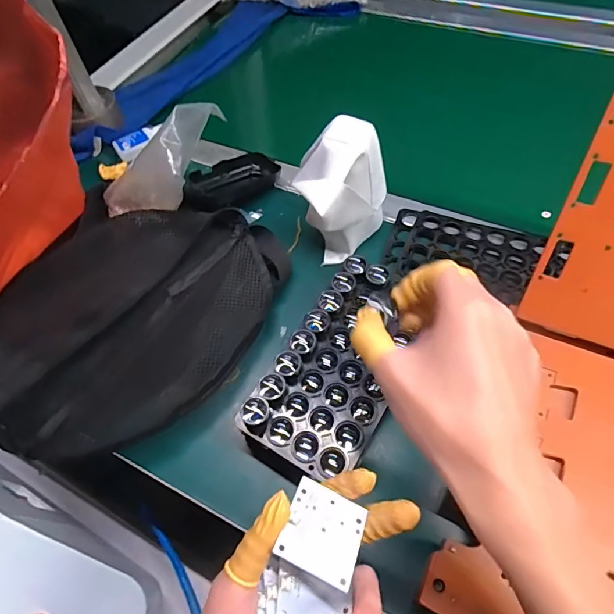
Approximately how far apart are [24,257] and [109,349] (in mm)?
129

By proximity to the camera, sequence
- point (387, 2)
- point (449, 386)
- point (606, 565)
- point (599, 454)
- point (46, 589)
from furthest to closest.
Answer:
point (387, 2)
point (46, 589)
point (599, 454)
point (606, 565)
point (449, 386)

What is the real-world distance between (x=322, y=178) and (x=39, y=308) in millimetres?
299

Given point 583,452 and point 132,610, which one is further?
point 132,610

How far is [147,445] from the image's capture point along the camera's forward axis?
367 millimetres

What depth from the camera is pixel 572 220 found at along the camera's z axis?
334 mm

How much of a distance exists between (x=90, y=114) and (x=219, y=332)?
15.38 inches

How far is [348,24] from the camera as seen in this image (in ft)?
2.586

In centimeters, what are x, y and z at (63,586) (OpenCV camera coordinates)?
(-22.0, 25.3, 39.1)

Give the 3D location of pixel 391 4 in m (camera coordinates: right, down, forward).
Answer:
(0.145, -0.519, 0.743)

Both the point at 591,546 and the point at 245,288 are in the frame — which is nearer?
the point at 591,546

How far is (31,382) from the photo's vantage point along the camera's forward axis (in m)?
0.385

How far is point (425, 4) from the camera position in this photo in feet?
2.452

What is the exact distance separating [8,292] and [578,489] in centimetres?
51.9

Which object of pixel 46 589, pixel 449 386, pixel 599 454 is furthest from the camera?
pixel 46 589

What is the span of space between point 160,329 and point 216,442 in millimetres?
118

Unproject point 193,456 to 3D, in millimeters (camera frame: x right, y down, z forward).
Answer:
(-101, 134, 387)

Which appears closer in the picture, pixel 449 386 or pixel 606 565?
pixel 449 386

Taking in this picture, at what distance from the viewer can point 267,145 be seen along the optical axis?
113.9 cm

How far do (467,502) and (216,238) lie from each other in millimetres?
344

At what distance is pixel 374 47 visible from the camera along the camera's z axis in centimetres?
82.4

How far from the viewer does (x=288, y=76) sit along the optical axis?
935 mm

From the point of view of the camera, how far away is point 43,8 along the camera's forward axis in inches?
19.84
